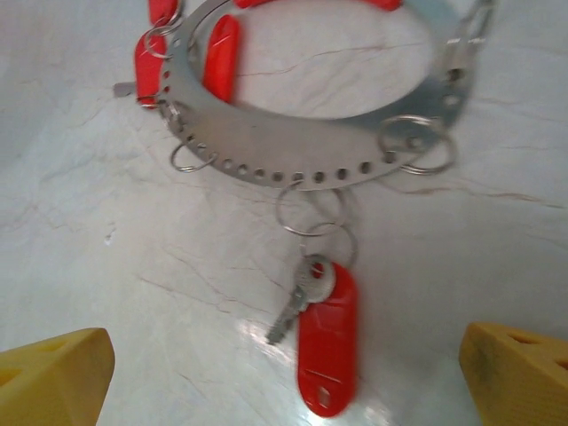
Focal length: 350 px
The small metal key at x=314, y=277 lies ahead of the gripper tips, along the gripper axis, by 0.032 m.
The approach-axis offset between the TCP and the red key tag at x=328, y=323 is 0.018 m.
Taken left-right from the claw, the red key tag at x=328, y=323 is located 0.014 m right.
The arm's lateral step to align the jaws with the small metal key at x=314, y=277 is 0.010 m right.
